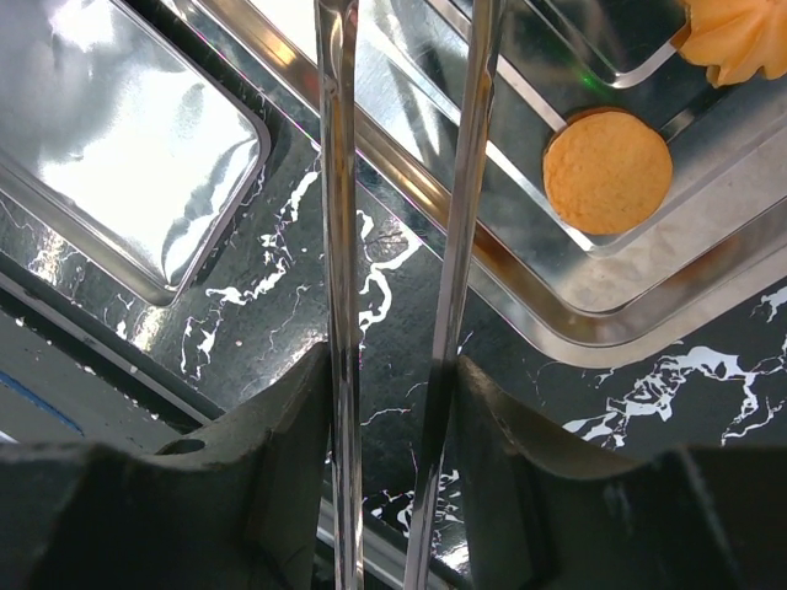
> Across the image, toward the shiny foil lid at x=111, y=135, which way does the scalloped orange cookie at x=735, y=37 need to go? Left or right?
left
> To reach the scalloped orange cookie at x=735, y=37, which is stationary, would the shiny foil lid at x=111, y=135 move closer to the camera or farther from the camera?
closer
